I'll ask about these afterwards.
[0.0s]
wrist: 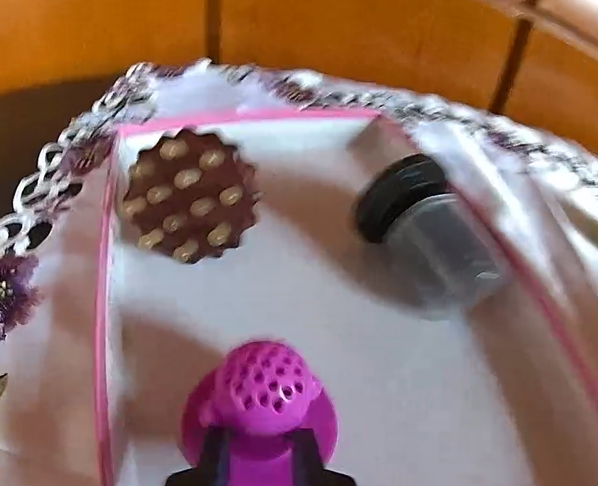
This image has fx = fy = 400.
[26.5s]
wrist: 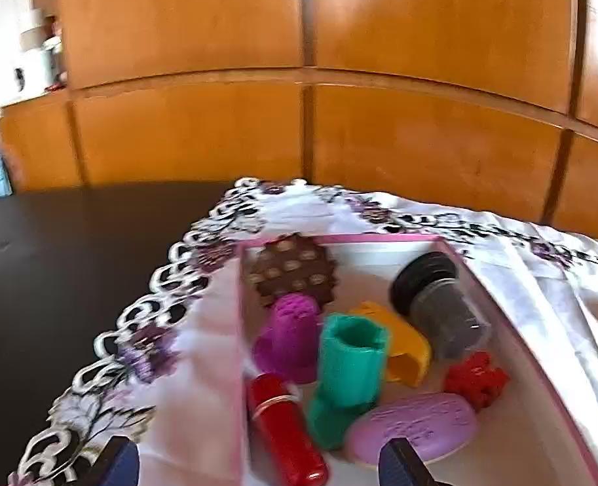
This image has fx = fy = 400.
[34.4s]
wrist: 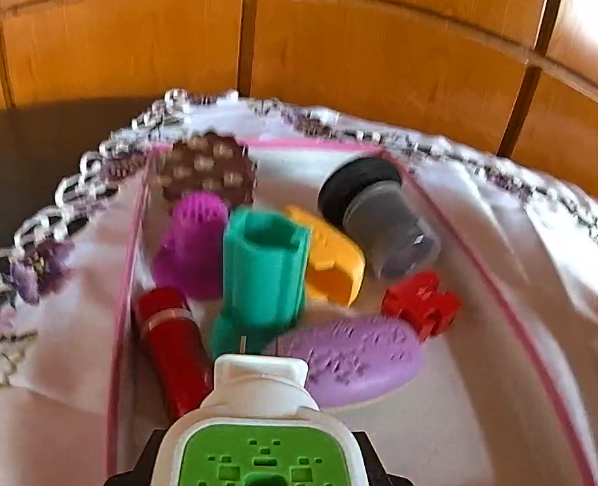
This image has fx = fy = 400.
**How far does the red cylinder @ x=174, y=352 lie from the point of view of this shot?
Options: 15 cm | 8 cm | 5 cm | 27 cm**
15 cm

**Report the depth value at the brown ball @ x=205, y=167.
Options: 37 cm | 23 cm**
23 cm

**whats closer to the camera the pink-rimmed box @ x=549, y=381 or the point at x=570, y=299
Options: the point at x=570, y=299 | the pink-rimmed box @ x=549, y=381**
the pink-rimmed box @ x=549, y=381

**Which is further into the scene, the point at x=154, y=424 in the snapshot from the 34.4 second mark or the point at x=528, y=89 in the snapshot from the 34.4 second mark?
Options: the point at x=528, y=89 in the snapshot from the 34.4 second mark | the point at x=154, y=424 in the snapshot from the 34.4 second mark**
the point at x=528, y=89 in the snapshot from the 34.4 second mark

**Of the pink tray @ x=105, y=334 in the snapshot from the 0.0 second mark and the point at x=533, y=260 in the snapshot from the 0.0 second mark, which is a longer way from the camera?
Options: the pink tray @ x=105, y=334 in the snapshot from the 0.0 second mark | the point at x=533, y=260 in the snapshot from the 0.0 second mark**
the point at x=533, y=260 in the snapshot from the 0.0 second mark

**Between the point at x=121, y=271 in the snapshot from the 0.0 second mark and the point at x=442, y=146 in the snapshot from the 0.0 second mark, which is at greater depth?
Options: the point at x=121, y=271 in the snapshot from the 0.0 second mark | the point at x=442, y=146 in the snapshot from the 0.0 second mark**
the point at x=442, y=146 in the snapshot from the 0.0 second mark

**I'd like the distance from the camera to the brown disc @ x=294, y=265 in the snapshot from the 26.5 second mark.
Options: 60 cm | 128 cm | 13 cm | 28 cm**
28 cm

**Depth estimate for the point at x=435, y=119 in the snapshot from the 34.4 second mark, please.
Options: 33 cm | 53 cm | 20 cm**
53 cm

